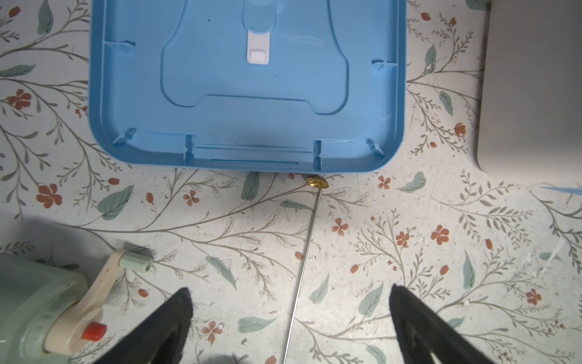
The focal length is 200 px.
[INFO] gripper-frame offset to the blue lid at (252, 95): 31mm left / 72mm up / 124mm forward
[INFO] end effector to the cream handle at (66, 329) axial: 14mm
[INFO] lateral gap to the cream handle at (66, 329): 137mm left
